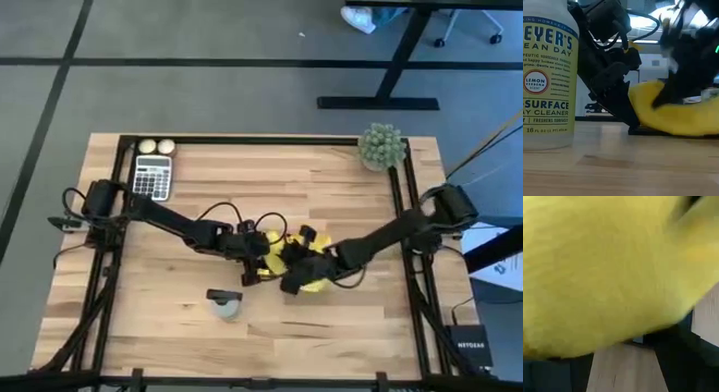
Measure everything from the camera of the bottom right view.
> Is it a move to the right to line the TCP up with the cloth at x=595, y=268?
No
